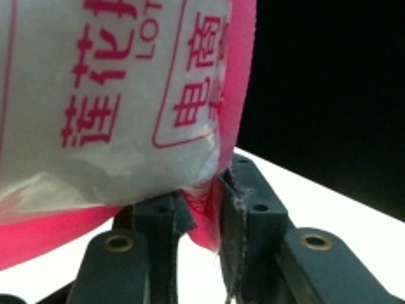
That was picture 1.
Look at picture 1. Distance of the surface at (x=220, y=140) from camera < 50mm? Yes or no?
no
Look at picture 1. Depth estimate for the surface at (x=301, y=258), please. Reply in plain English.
From the lens, the surface at (x=301, y=258) is about 69mm away.
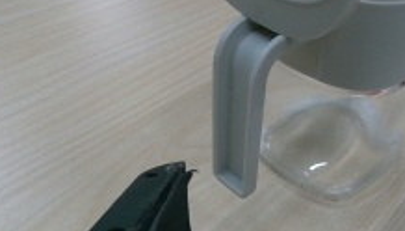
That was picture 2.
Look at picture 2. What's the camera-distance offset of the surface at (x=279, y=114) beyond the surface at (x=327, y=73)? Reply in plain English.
How much farther the surface at (x=279, y=114) is than the surface at (x=327, y=73) from the camera: 100mm.
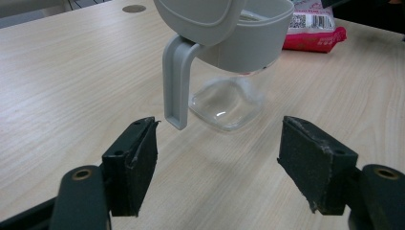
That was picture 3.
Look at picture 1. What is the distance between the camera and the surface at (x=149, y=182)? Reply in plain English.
The scene depth at the surface at (x=149, y=182) is 79mm.
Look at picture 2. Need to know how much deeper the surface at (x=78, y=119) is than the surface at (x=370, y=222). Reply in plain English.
Depth-wise, the surface at (x=78, y=119) exceeds the surface at (x=370, y=222) by 83mm.
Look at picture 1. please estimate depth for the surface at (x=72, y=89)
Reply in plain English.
The distance between the lens and the surface at (x=72, y=89) is 60mm.
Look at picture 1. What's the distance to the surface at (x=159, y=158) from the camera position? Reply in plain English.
The range from the camera to the surface at (x=159, y=158) is 77mm.
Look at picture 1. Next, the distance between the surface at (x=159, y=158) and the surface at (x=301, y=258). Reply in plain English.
The straight-line distance between the surface at (x=159, y=158) and the surface at (x=301, y=258) is 32mm.
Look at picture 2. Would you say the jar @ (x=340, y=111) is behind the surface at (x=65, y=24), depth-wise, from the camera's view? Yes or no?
no
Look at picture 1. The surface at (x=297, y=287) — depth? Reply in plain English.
The distance from the camera to the surface at (x=297, y=287) is 66mm.
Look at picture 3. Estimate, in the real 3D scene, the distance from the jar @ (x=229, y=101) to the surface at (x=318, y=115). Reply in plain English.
The jar @ (x=229, y=101) and the surface at (x=318, y=115) are 97mm apart.
